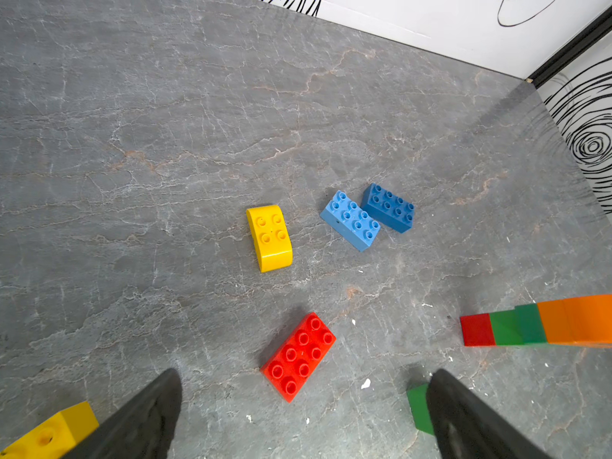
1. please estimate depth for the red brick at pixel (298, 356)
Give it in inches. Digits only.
8.5
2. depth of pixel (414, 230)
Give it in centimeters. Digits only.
33.8
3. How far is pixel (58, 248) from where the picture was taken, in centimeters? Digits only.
20.4
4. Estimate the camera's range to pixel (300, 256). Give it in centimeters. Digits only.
27.0
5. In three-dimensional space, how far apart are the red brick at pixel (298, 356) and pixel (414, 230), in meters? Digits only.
0.217
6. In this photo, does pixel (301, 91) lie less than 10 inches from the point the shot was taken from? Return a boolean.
False
